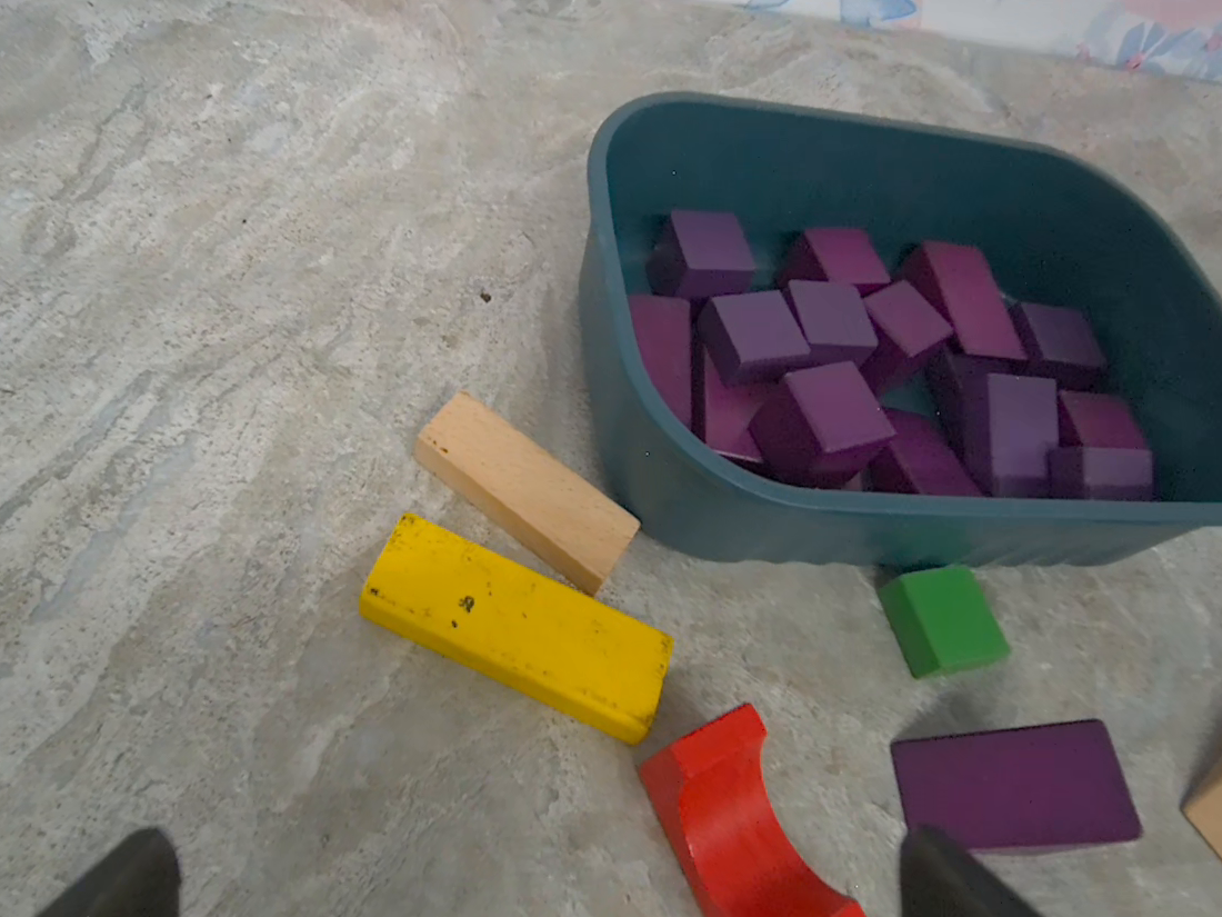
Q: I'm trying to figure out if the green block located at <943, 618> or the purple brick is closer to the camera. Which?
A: The purple brick.
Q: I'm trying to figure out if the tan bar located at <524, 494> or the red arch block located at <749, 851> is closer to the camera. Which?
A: The red arch block.
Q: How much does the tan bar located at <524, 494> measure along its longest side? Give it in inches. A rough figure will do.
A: About 3 inches.
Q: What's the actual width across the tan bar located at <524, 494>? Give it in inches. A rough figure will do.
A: About 1 inch.
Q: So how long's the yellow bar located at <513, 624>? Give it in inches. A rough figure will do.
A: About 3 inches.
